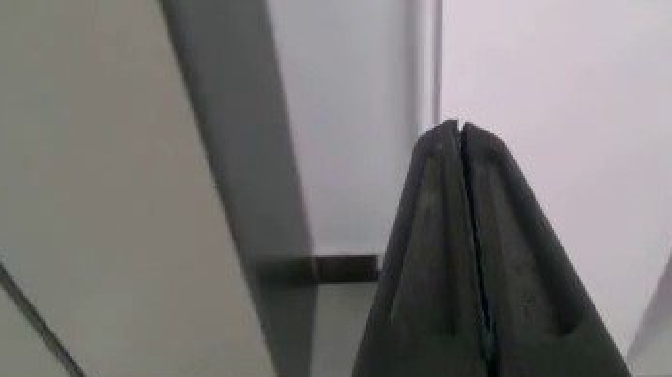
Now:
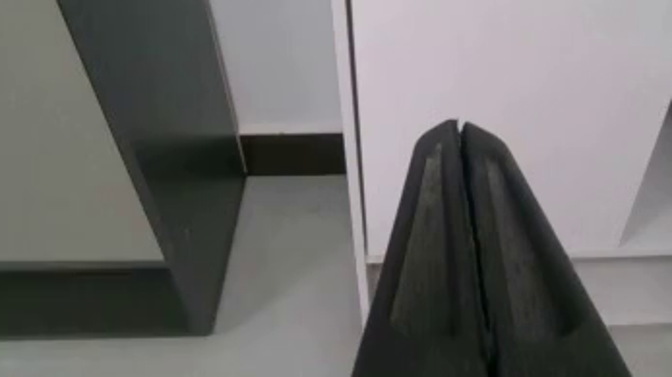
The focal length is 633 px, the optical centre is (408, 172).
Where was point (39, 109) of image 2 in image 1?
[208, 303]
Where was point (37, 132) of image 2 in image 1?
[203, 315]
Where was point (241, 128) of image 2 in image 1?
[315, 250]
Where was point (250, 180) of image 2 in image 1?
[320, 288]
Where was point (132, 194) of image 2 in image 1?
[263, 347]
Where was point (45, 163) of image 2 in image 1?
[204, 331]
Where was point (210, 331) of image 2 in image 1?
out of view
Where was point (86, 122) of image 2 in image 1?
[239, 309]
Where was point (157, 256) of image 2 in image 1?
out of view
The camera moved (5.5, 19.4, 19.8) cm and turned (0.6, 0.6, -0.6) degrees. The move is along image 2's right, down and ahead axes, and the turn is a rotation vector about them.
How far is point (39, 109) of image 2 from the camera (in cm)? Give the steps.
Match in image 1: (208, 303)
Lens distortion: small
Without the rotation = (208, 303) rotated by (-0.6, -0.6, 0.6) degrees = (199, 308)
Disparity in y = 308 - 109 = 199 px
Pixels from centre = 308 - 172 = 136 px
Depth = (focal length × move down - pixels from centre × move ahead) / disparity = (633 × 19.4 - 136 × 19.8) / 199 = (12280.2 - 2692.8) / 199 = 9587.4 / 199 = 48.2 cm
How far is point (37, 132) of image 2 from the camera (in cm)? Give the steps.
Match in image 1: (203, 315)
Lens distortion: small
Without the rotation = (203, 315) rotated by (-0.6, -0.6, 0.6) degrees = (194, 320)
Disparity in y = 320 - 132 = 188 px
Pixels from centre = 320 - 172 = 148 px
Depth = (focal length × move down - pixels from centre × move ahead) / disparity = (633 × 19.4 - 148 × 19.8) / 188 = (12280.2 - 2930.4) / 188 = 9349.8 / 188 = 49.7 cm
